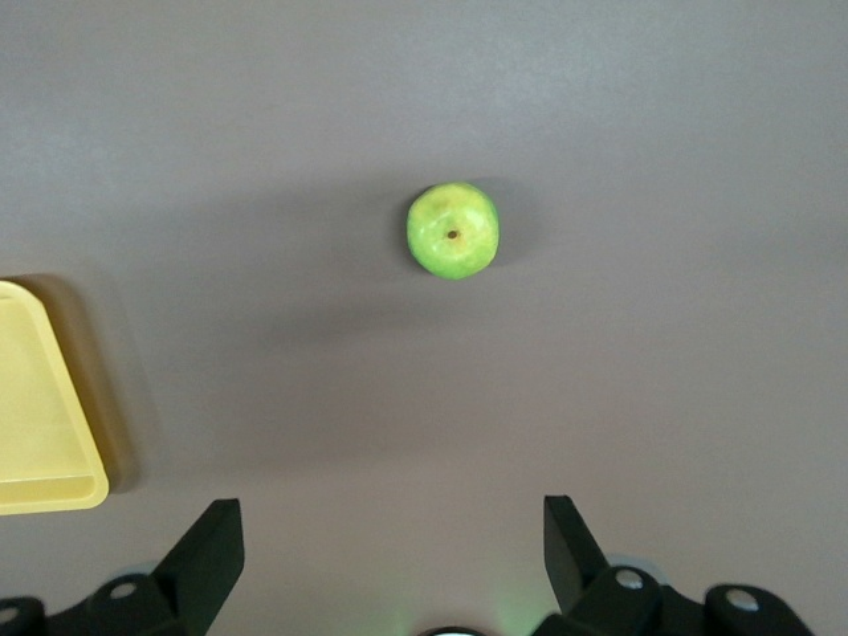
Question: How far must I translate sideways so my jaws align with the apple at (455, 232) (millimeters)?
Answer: 36 to the right

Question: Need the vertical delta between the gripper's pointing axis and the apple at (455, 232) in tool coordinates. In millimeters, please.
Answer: 100 up

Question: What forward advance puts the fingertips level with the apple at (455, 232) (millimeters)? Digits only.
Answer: 262

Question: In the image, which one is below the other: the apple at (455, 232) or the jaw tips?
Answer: the jaw tips

